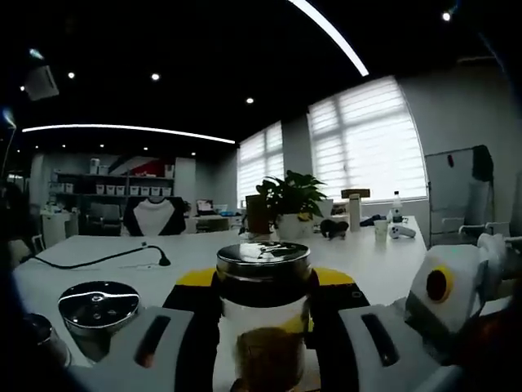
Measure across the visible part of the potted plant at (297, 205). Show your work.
Real size ≈ 34.1 cm
Edge pixels: (285, 176), (309, 234)
Size in pixels = √((309 − 285)² + (234 − 176)²) = 63 px
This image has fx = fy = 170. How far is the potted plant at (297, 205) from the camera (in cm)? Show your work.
Depth = focal length × real size / size in pixels = 170 × 34.1 / 63 = 92.0 cm
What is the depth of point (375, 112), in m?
1.865
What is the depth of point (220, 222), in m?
3.257
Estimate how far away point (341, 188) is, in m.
2.344
